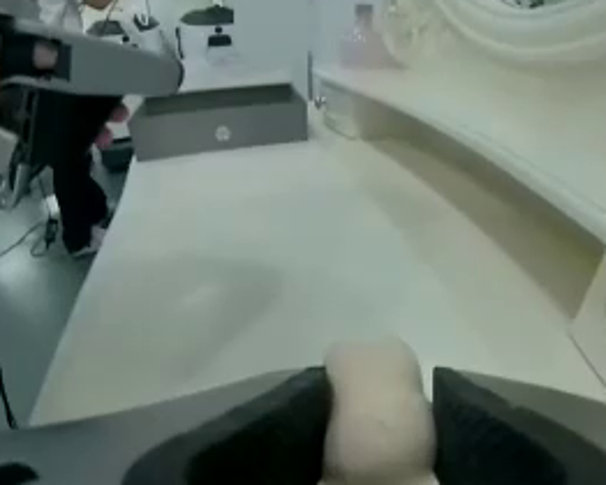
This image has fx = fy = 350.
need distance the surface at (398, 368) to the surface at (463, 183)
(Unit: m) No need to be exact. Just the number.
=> 0.29
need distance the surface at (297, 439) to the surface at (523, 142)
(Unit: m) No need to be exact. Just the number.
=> 0.22
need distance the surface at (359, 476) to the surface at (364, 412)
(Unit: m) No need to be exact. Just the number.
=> 0.02
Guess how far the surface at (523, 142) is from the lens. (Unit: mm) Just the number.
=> 195
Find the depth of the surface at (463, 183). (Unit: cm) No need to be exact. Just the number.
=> 34
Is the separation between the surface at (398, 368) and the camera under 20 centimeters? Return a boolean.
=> True
